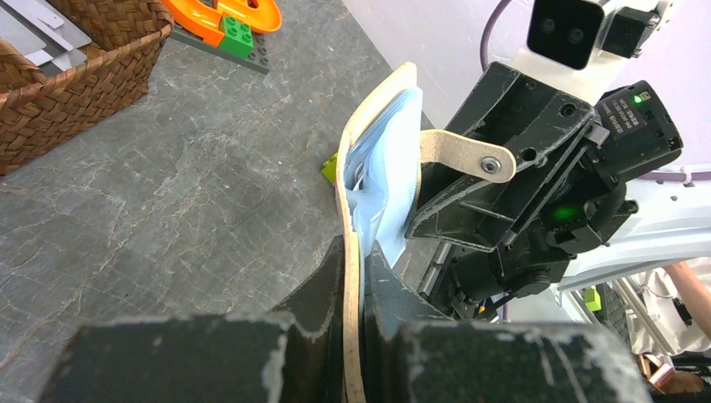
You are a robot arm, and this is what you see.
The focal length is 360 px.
Relative to the gripper, is the basket at (53, 107) on the right or the left in this photo?
1. left
2. right
1. left
Compared to the beige cover at (448, 149), is the basket at (53, 107) more to the left or to the right in this photo?
1. left
2. right
1. left
If we want the gripper farther from the small coloured brick block at (238, 44), do we nudge it right or left?
1. right
2. left
1. right
If the gripper picked up the beige cover at (448, 149), would it bring it closer to the camera or farther from the camera to place it at the small coloured brick block at (238, 44)?
1. farther
2. closer
1. farther
Select farther or closer: relative to the camera, which way must the basket at (53, 107) move to reach the small coloured brick block at (238, 44)?
1. closer
2. farther
2. farther
Down or up in the picture: which way must the beige cover at (448, 149) go to end up at the small coloured brick block at (238, 44)?
1. up
2. down
1. up
